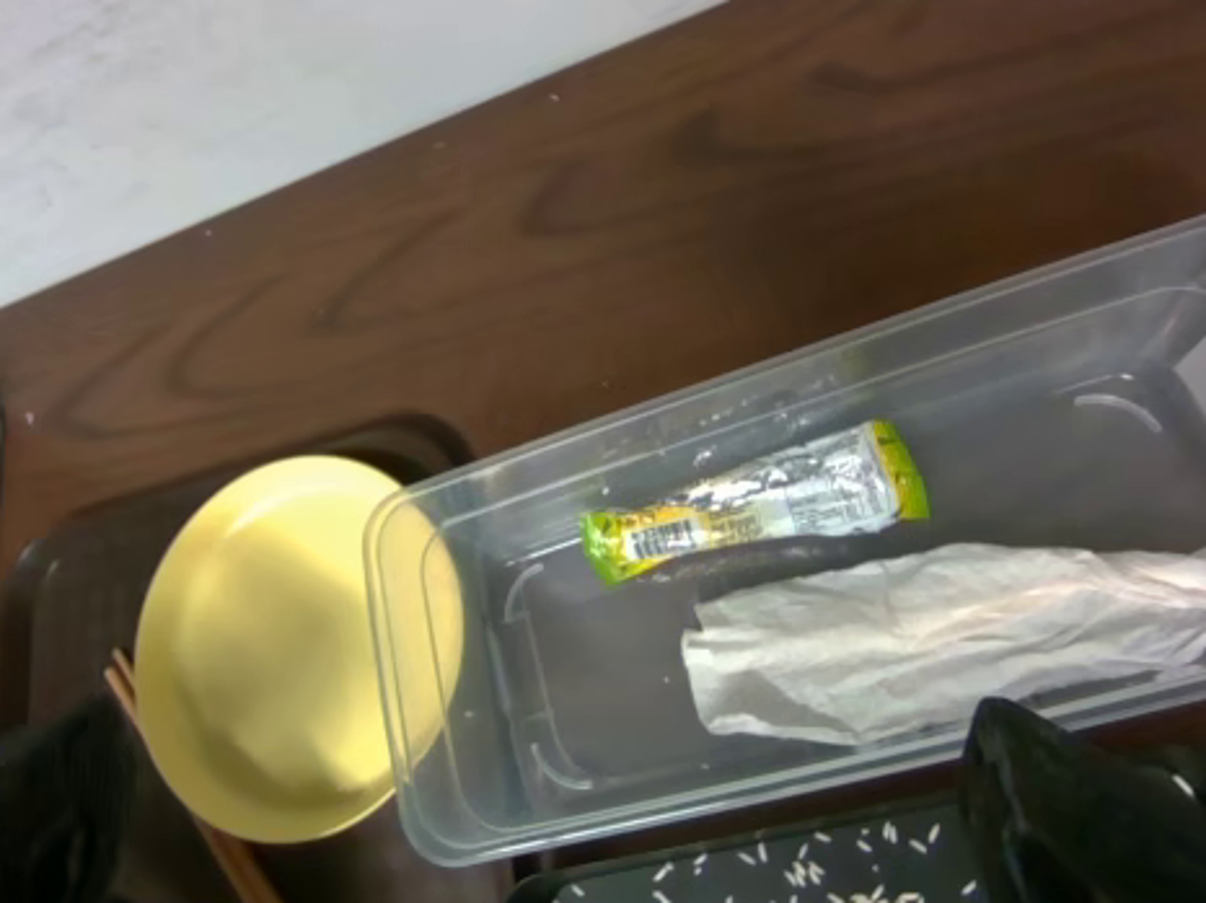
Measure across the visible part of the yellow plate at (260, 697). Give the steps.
Real size ~ 18.4 cm
Opposite edges: (261, 839), (268, 467)
Size in pixels = sqrt((268 - 261)**2 + (839 - 467)**2) = 372 px
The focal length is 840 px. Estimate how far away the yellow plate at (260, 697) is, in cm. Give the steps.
Depth = focal length * real size / size in pixels = 840 * 18.4 / 372 = 41.5 cm
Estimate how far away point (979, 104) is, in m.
0.394
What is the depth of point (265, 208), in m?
0.527
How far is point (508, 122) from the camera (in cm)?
48.3
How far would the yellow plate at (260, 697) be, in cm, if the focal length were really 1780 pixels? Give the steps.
Depth = focal length * real size / size in pixels = 1780 * 18.4 / 372 = 88.0 cm
